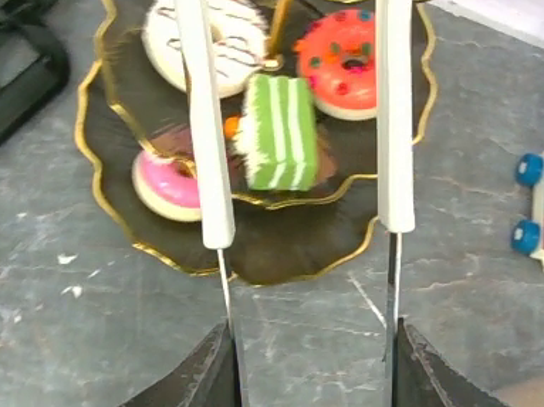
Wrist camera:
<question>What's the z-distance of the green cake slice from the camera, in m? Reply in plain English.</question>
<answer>Approximately 0.338 meters.</answer>
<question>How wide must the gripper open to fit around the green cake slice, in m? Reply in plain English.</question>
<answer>The green cake slice: about 0.043 meters.</answer>
